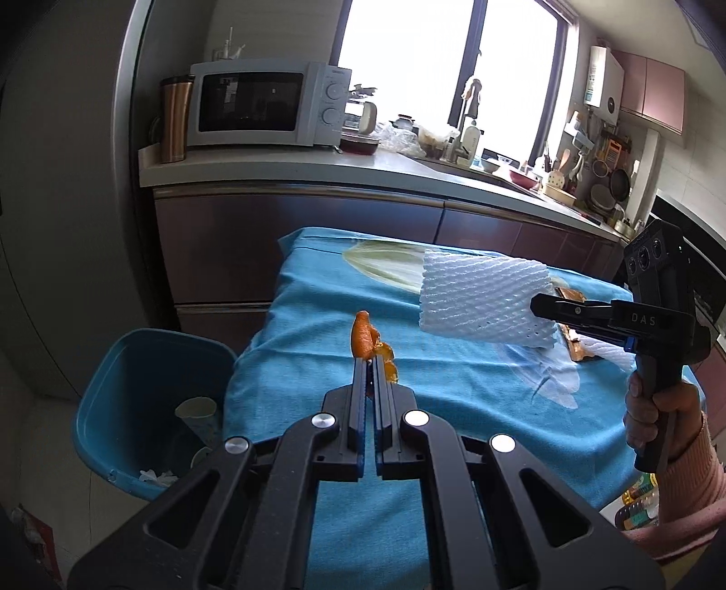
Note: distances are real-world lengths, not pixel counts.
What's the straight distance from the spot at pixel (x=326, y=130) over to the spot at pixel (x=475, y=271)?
About 663 mm.

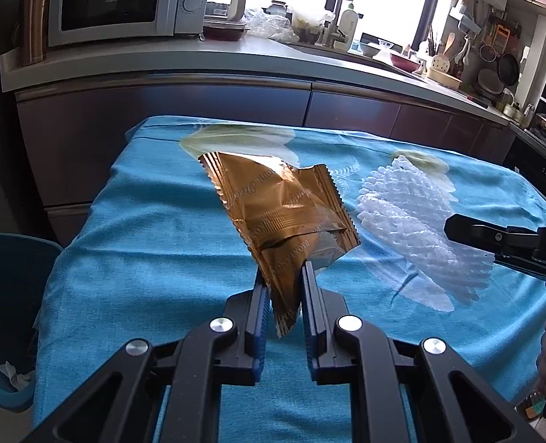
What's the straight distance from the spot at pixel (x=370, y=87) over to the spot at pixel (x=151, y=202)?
About 687 mm.

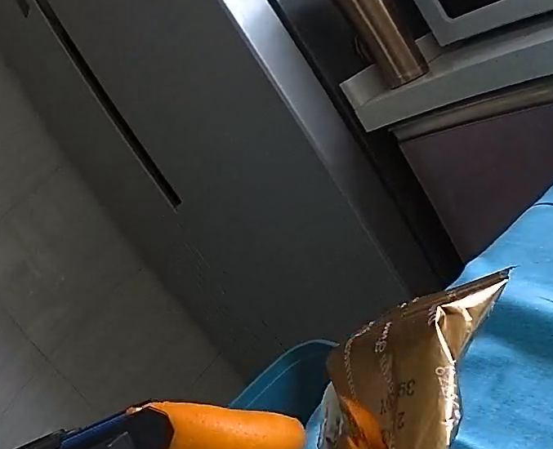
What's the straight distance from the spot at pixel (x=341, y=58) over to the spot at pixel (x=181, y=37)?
About 249 mm.

